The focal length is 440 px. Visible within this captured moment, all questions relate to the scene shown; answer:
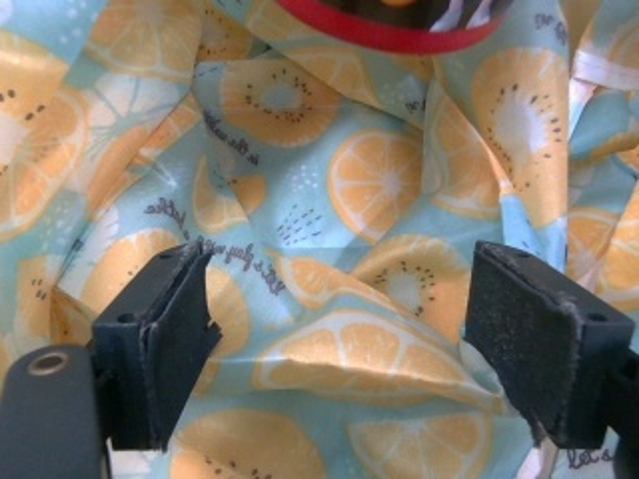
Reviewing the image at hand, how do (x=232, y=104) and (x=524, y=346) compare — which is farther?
(x=232, y=104)

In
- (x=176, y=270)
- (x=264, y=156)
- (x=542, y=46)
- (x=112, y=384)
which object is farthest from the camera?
(x=264, y=156)

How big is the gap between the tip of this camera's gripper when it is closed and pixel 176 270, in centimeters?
4.4

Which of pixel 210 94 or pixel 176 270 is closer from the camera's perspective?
pixel 176 270

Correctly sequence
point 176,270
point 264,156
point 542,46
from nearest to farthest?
1. point 176,270
2. point 542,46
3. point 264,156

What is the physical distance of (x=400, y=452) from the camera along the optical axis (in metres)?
0.11

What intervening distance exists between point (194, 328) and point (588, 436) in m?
0.07

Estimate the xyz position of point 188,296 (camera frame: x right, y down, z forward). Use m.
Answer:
(-0.026, 0.011, 0.086)

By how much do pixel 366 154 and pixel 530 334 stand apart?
0.11 metres

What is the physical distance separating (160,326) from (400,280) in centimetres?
9.7

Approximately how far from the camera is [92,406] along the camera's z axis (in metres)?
0.05

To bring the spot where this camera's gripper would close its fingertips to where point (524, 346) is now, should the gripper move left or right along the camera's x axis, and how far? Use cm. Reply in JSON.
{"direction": "right", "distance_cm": 3.1}

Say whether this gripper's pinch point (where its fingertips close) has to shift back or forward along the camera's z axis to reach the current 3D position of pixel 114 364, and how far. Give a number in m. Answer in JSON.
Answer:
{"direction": "back", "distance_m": 0.049}

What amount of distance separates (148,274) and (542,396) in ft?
0.24

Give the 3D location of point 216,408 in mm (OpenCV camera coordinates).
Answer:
(-28, 46, 116)

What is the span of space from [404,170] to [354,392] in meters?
0.10

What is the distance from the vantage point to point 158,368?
0.227 feet

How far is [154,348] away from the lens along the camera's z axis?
0.221ft

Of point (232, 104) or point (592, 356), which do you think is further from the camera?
point (232, 104)

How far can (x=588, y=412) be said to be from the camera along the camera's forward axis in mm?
66

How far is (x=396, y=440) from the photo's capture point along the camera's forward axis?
10.8cm

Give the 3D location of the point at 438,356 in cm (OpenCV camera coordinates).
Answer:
(2.7, 2.7, 10.0)

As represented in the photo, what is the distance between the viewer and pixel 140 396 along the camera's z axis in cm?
6.6

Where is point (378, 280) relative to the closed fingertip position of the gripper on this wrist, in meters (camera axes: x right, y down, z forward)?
(0.015, 0.007, 0.038)

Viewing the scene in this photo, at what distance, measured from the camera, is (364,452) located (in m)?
0.11

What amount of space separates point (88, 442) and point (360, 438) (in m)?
0.08

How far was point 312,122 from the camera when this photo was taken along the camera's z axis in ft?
0.58
